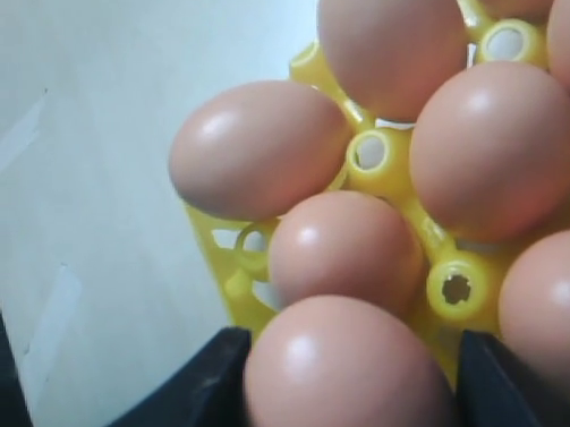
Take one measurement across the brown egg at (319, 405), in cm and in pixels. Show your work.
Actual size ≈ 3.8 cm
Edge pixels: (245, 405), (454, 405)
Size in the image = 454 − 245 = 209 px
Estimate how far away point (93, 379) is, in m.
0.26
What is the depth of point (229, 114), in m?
0.17
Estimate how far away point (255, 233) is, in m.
0.18
